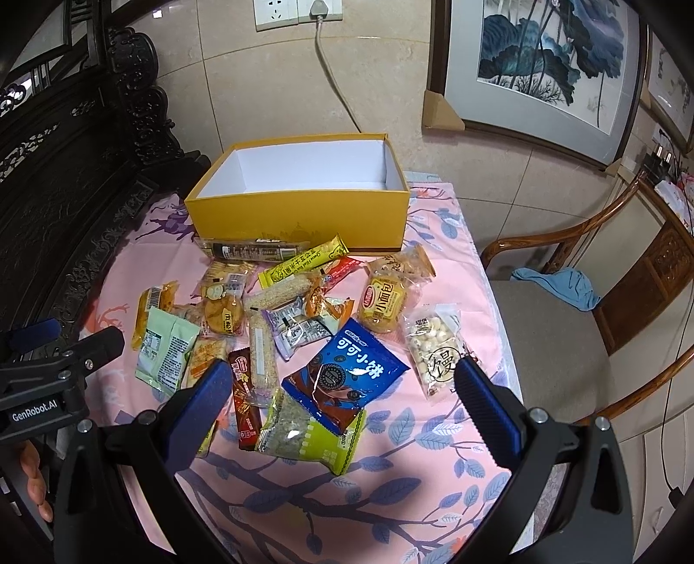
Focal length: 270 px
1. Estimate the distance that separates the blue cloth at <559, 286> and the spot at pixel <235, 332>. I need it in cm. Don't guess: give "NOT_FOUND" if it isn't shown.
91.3 cm
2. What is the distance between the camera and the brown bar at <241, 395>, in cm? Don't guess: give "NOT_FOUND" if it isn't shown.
27.1 cm
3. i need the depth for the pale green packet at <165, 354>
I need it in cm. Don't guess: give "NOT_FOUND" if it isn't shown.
28.7 cm
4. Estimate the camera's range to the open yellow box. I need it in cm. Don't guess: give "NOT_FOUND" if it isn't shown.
35.5 cm
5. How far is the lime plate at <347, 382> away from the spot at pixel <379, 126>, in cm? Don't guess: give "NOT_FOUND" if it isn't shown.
NOT_FOUND
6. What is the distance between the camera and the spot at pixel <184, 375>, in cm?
29.0 cm
